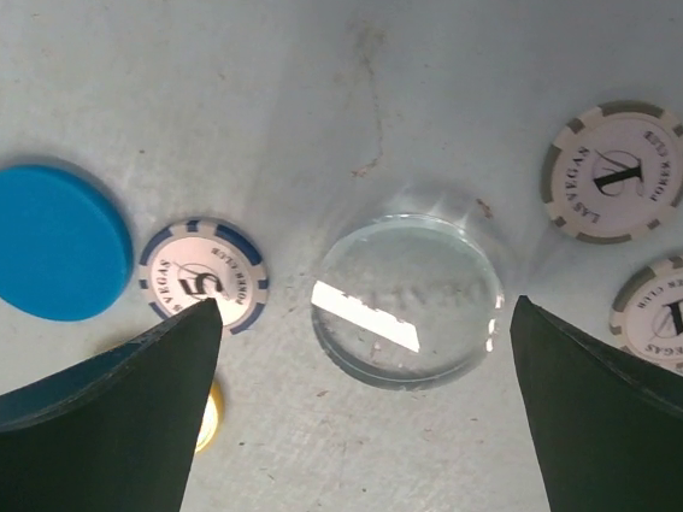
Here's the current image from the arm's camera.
Laterally, the dealer button @ 408,300 lies away from the gripper tips by 0.5 inches to the right.
The distance separating the plain disc @ 45,242 from the fingertips is 3.8 inches.
The poker chip @ 205,276 lies ahead of the gripper tips, along the gripper axis, by 0.5 inches.
